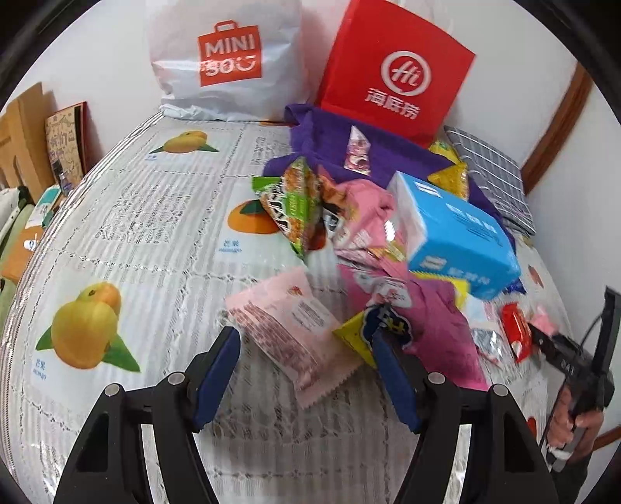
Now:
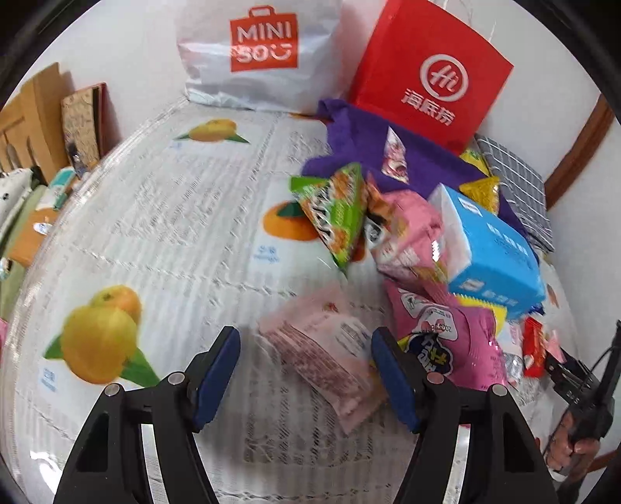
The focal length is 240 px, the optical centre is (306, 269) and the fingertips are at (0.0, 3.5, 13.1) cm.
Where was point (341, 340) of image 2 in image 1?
[298, 316]
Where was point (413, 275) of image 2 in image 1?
[370, 256]
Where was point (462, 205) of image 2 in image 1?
[417, 188]
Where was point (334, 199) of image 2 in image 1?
[287, 192]
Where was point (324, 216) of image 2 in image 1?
[280, 209]
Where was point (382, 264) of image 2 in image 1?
[339, 249]
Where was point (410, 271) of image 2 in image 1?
[366, 253]
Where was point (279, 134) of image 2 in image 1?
[246, 141]
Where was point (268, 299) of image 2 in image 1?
[231, 285]
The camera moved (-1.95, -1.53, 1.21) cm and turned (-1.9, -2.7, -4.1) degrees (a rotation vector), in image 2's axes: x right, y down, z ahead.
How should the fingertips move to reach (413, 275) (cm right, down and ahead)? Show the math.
In image 1: (370, 256)
Lens distortion: too large to triangulate
Depth by eye ≈ 14.9 cm
Right of the camera ≈ 7.2 cm
Down from the camera ≈ 0.4 cm
From the fingertips = (right, down, depth) − fingertips = (7.2, 0.4, 14.9) − (0.0, 3.5, 13.1) = (7.2, -3.1, 1.8) cm
Between the fingers? no
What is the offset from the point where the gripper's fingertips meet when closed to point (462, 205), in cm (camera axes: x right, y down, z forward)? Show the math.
In image 1: (417, 188)
Lens distortion: too large to triangulate
Depth by eye ≈ 16.2 cm
Right of the camera ≈ 12.8 cm
Down from the camera ≈ -5.3 cm
From the fingertips = (right, down, depth) − fingertips = (12.8, -5.3, 16.2) − (0.0, 3.5, 13.1) = (12.8, -8.8, 3.1) cm
Between the fingers? no
